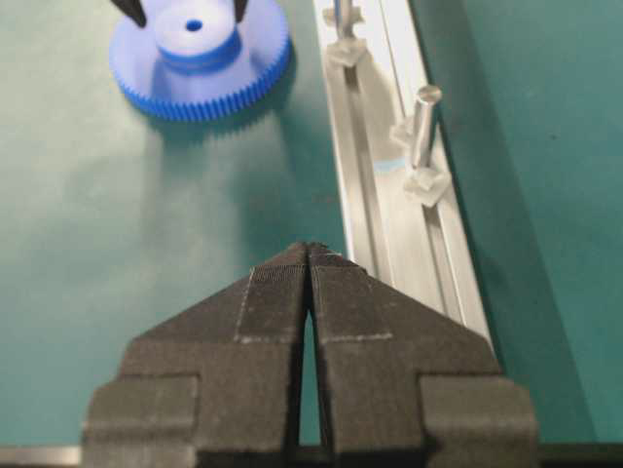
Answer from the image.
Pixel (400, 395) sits 8 centimeters from the camera.
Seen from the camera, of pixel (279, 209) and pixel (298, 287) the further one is pixel (279, 209).
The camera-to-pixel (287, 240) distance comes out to 36 centimeters.
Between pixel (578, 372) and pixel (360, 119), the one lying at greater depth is pixel (360, 119).
